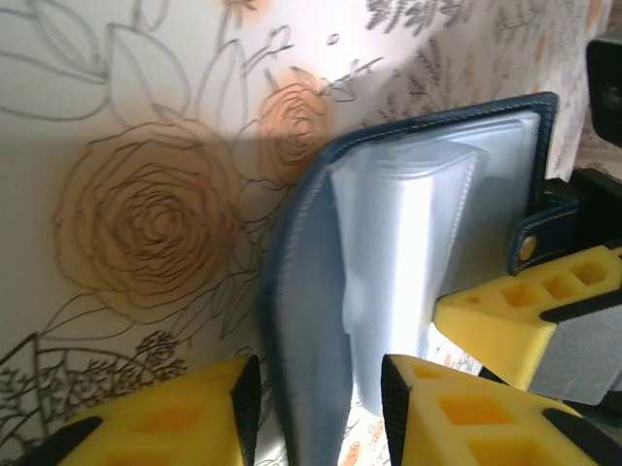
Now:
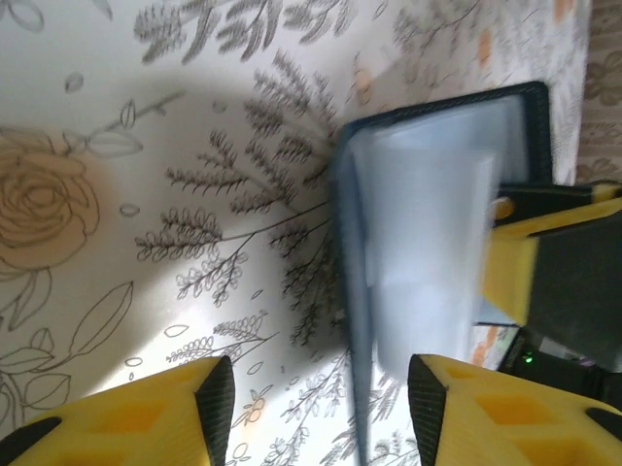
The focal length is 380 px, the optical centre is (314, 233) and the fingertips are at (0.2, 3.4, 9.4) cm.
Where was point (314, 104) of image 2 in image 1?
[442, 80]
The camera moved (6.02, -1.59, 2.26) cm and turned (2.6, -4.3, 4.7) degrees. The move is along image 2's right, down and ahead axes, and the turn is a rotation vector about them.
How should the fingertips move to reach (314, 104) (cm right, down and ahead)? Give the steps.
In image 1: (442, 80)
Lens distortion: small
Without the rotation = (442, 80) rotated by (-2.6, 4.3, -4.7) degrees = (459, 85)
Shift in x = 459 - 314 = 145 px
Pixels from centre = 459 - 314 = 145 px
Depth = (focal length × move right - pixels from centre × move ahead) / shift = (380 × 6.02 - 145 × 2.26) / 145 = (2287.6 - 327.7) / 145 = 1959.9 / 145 = 13.5 cm
Right of the camera = (x - centre x) × depth / focal length = (314 - 314) × 13.5 / 380 = 0.0 cm
Down from the camera = (y - centre y) × depth / focal length = (104 - 233) × 13.5 / 380 = -4.6 cm
From the fingertips = (right, down, depth) - fingertips = (0.0, -4.6, 13.5) - (0.2, 3.4, 9.4) = (-0.2, -8.0, 4.1) cm
Would the fingertips close on that exact spot? no
